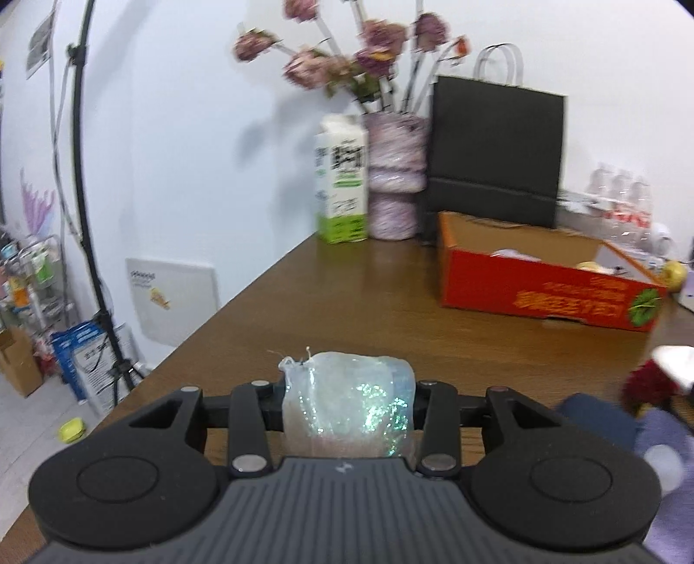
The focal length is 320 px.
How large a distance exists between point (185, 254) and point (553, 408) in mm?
963

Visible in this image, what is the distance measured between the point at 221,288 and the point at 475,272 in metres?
0.763

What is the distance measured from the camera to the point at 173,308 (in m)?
0.979

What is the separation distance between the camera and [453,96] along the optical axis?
47.9 cm

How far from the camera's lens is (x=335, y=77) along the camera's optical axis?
0.465 meters

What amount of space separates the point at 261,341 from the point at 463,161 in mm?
458

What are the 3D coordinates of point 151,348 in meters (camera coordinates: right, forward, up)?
(-0.777, 1.118, -0.237)

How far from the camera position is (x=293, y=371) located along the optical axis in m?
0.107

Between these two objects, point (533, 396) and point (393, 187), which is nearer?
point (533, 396)

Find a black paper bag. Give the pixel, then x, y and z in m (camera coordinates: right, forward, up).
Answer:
[495, 152], at (0.266, 0.497, 0.243)

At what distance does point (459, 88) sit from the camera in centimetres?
47.1

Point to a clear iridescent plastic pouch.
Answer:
(347, 404)

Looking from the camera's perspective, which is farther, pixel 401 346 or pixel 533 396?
pixel 401 346

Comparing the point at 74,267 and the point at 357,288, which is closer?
the point at 357,288

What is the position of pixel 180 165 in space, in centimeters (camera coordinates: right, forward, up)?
(-46.3, 77.7, 34.4)

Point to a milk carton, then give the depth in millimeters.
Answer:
[343,182], 541 millimeters

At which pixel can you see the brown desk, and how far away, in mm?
(347, 304), 367 mm

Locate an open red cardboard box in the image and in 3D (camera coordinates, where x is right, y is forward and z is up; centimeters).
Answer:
(542, 295), at (22.5, 32.1, -0.8)

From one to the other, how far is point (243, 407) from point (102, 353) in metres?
1.297

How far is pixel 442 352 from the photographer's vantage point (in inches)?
11.22

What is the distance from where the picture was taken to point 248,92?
0.657 m

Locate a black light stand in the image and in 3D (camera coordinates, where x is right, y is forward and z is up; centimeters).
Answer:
[81,208], at (-51.6, 46.2, 15.7)

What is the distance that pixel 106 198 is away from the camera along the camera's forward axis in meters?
0.894
